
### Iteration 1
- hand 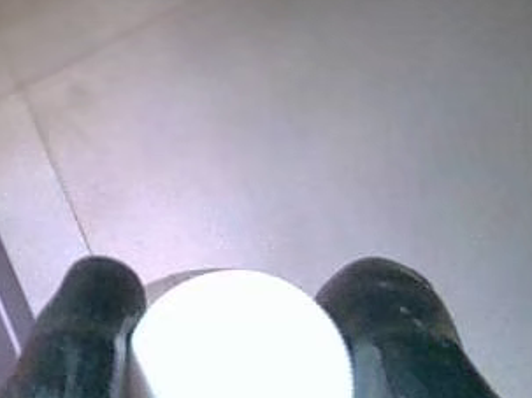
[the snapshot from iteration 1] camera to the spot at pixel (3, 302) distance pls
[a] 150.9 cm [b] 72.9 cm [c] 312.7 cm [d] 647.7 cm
[b] 72.9 cm
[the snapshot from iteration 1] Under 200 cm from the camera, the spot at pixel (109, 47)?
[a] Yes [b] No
[a] Yes

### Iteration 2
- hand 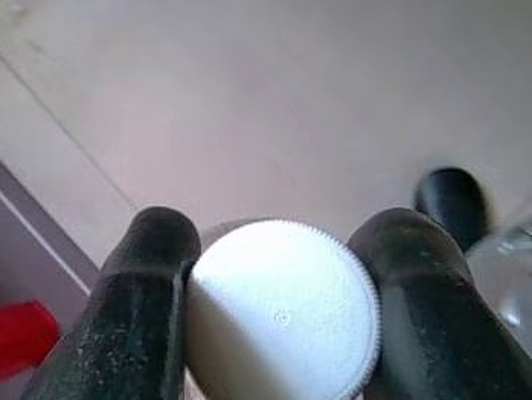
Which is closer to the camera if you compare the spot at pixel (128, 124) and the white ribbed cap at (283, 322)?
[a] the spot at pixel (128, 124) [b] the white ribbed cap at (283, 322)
[b] the white ribbed cap at (283, 322)
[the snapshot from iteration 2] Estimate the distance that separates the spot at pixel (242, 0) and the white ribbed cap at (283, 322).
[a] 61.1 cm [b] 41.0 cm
[a] 61.1 cm

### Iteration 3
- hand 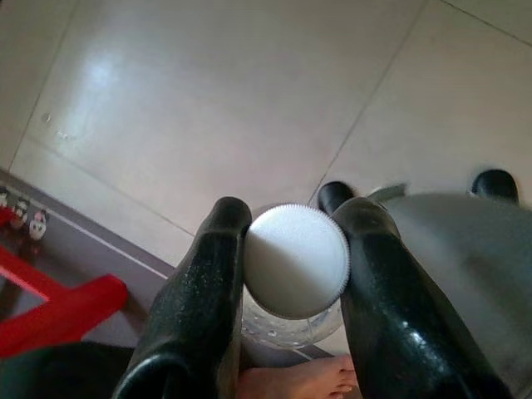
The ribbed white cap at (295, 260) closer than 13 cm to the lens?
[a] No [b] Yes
[b] Yes
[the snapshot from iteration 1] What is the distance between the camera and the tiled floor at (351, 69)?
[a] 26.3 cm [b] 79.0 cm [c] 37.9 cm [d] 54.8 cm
[b] 79.0 cm
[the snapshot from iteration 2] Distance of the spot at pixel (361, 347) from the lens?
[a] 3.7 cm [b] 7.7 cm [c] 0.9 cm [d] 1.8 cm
[b] 7.7 cm
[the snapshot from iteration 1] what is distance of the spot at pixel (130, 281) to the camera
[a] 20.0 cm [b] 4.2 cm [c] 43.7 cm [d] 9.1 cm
[d] 9.1 cm
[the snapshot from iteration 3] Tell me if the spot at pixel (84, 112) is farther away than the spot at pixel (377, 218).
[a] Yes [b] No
[a] Yes
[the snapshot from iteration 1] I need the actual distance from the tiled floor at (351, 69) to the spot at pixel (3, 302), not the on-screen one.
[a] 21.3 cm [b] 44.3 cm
[b] 44.3 cm
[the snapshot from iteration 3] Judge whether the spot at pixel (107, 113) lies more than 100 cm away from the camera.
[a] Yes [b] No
[b] No
